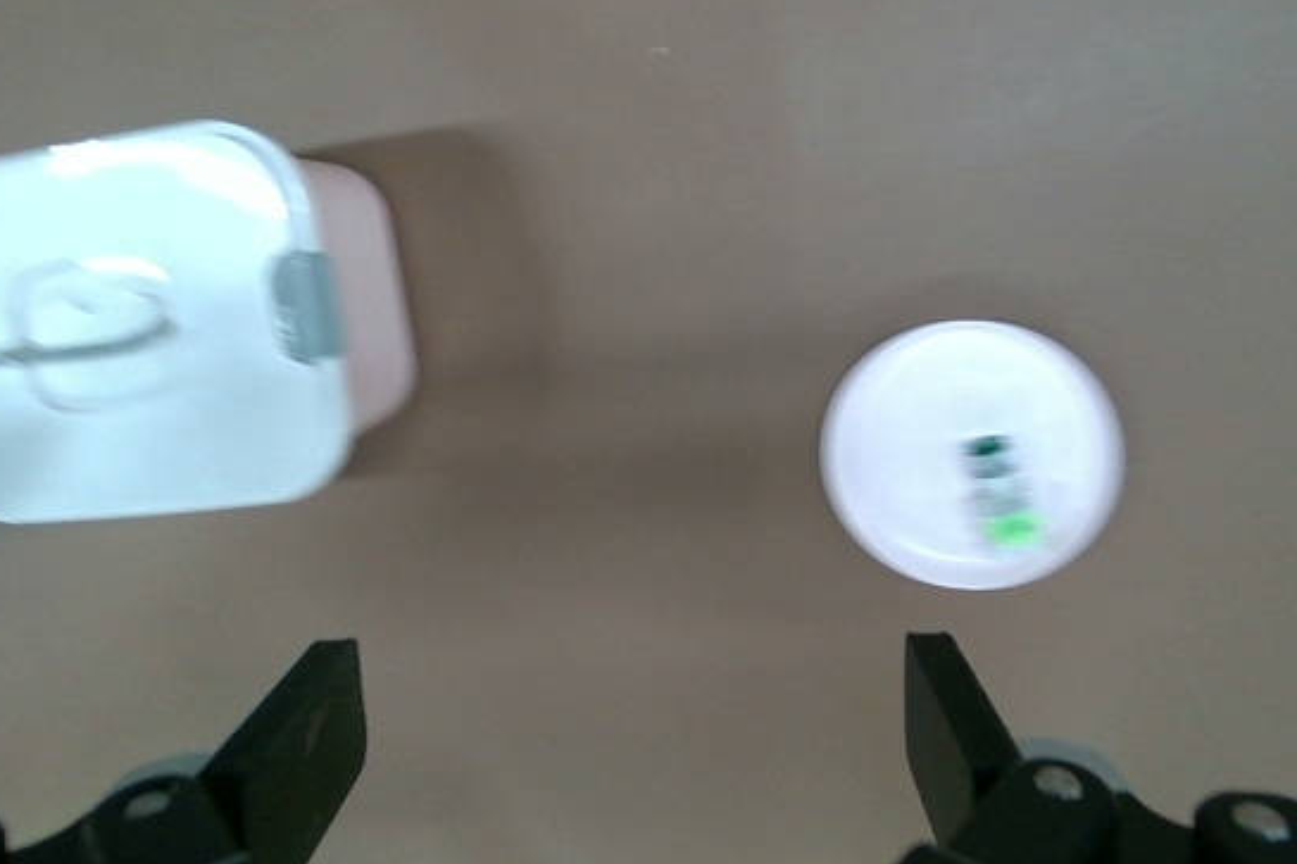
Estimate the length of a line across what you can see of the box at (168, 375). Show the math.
Actual size ≈ 24.3 cm
Edges: (150, 129), (179, 514)
Size in the image = √((179 - 150)² + (514 - 129)²) = 386 px
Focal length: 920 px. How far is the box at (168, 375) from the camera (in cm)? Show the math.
Distance = focal length · actual size / size in the image = 920 · 24.3 / 386 = 57.9 cm
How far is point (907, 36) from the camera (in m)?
0.600
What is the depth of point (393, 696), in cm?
75.6
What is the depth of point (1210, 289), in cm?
58.1
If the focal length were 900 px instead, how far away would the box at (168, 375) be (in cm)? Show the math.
Distance = focal length · actual size / size in the image = 900 · 24.3 / 386 = 56.7 cm
